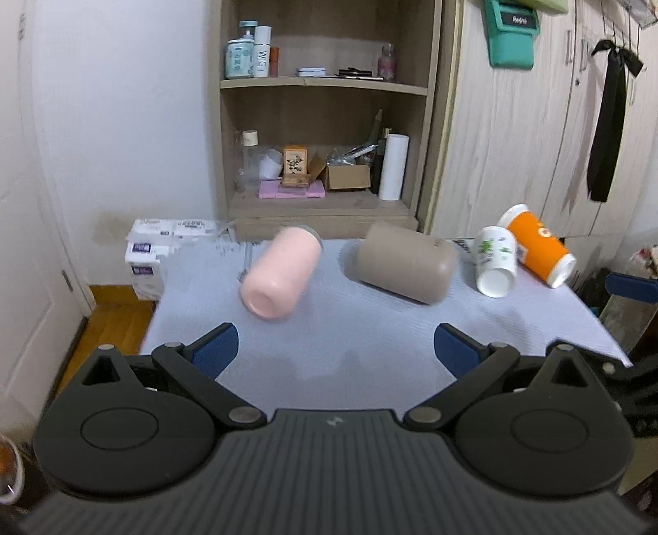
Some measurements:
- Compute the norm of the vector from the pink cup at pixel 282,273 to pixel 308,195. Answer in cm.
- 52.3cm
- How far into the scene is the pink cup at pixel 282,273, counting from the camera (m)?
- 0.298m
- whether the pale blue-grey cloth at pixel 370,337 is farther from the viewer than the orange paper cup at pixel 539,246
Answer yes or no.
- No
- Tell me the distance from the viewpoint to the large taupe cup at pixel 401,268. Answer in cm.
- 32.5cm
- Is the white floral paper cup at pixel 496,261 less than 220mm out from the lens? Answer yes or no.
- No
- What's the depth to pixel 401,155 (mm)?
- 751mm
